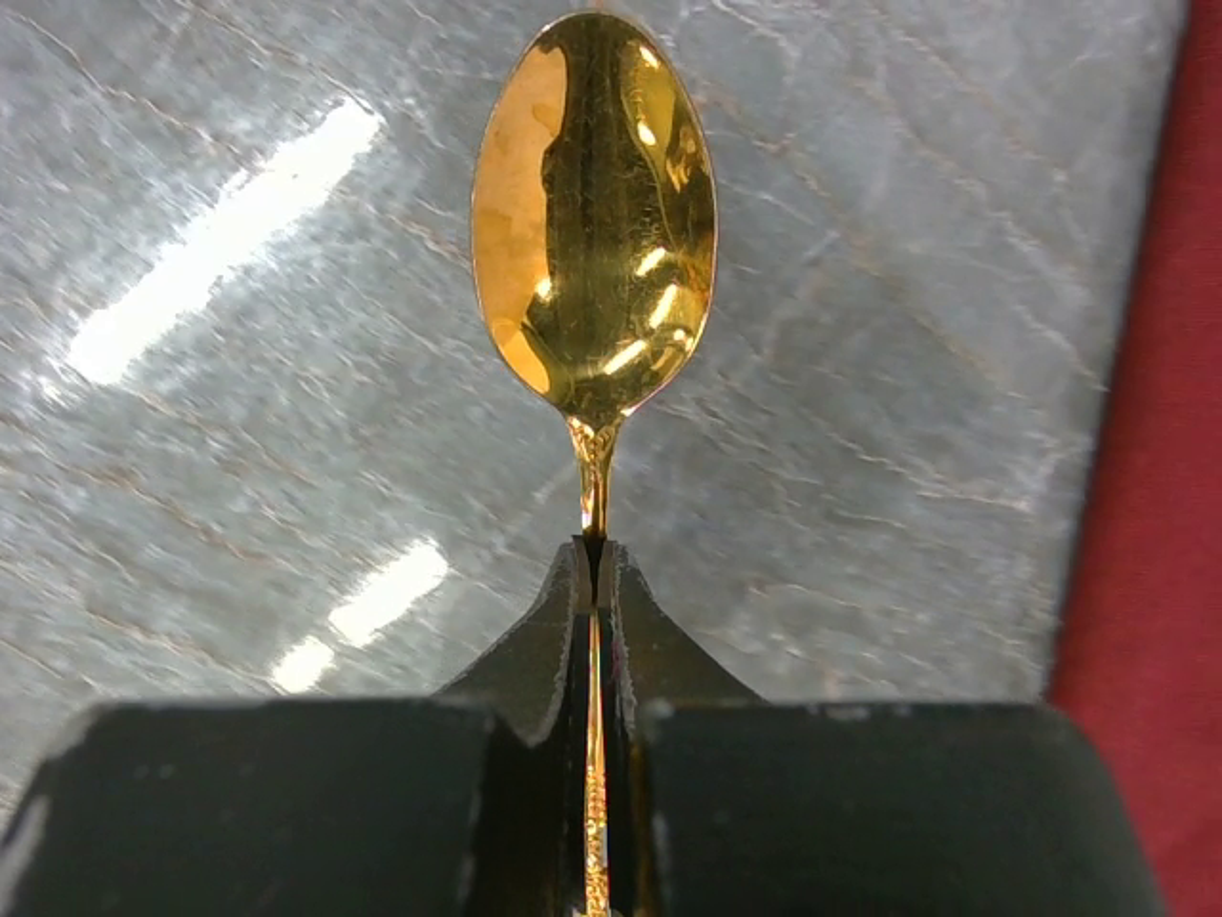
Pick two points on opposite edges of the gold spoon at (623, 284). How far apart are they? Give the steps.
Physical size ≈ 4.0 cm
Edges: (476, 284), (711, 284)
Size in pixels = 711 − 476 = 235 px
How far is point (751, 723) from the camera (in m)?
0.034
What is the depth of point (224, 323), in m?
0.171
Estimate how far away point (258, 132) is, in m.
0.163
